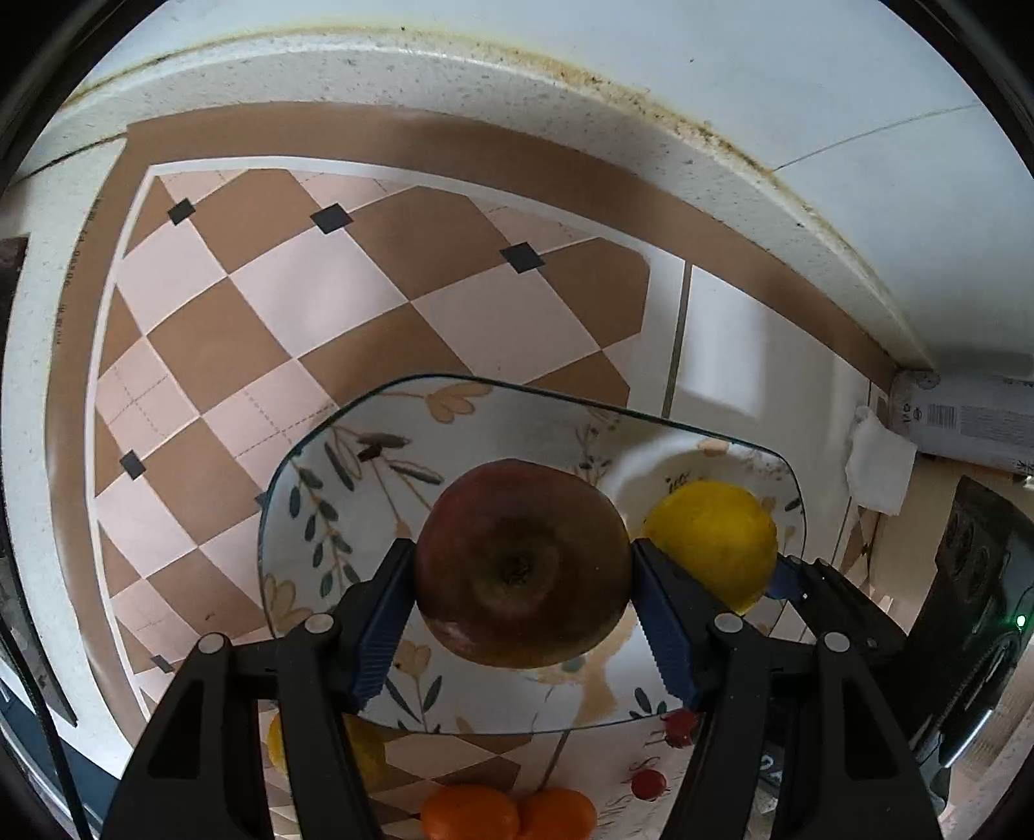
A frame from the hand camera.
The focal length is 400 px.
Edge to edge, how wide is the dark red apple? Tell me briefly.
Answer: 6.0cm, roughly.
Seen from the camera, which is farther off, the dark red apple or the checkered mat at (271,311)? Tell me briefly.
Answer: It's the checkered mat.
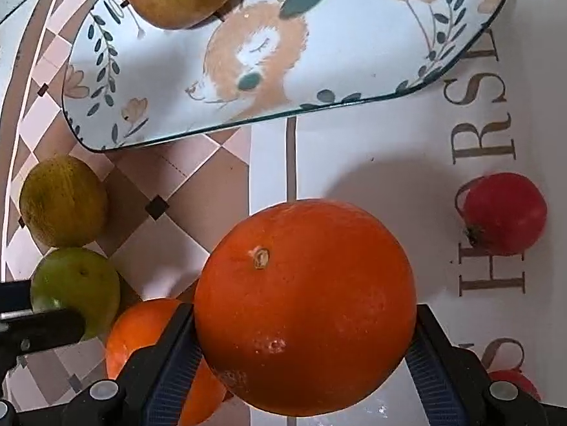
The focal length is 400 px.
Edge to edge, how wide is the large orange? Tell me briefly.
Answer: 5.6cm, roughly.
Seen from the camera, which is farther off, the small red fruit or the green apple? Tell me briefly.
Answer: It's the green apple.
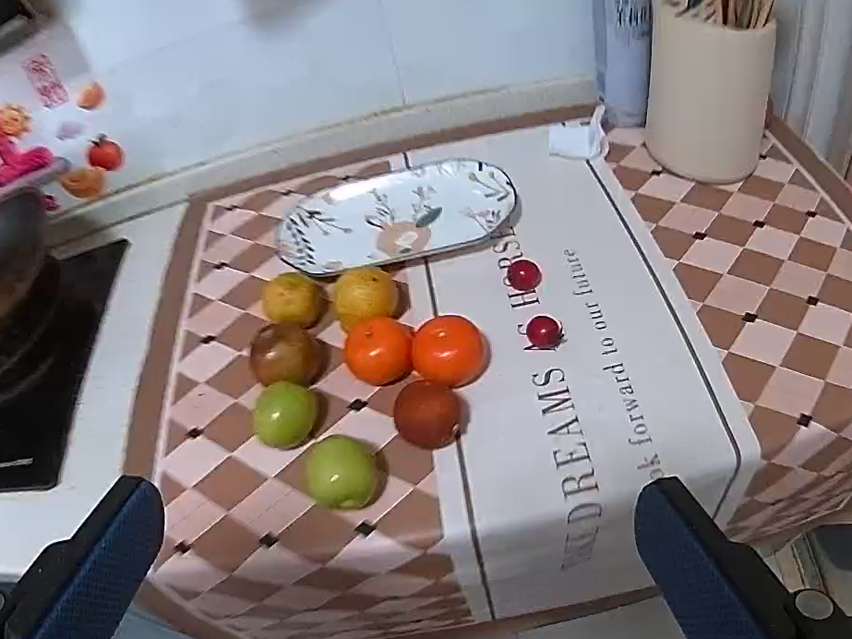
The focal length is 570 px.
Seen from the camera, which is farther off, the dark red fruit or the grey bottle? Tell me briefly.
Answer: It's the grey bottle.
